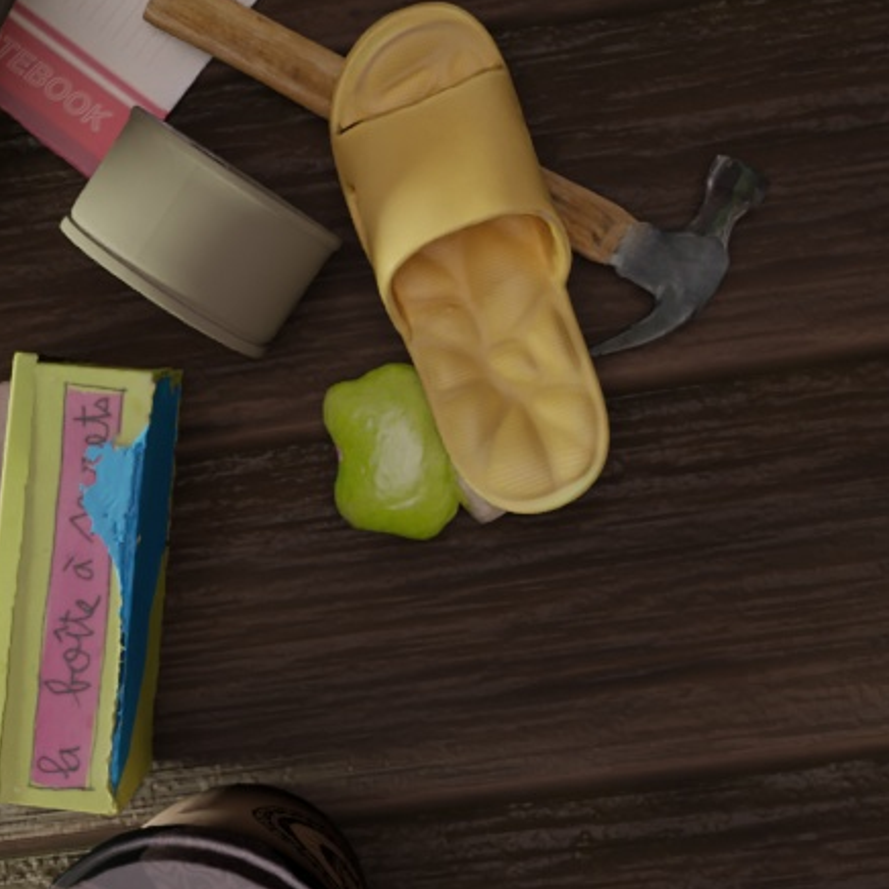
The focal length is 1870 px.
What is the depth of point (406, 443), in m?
0.95
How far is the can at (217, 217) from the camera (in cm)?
95.8
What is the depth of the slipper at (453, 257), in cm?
92.3
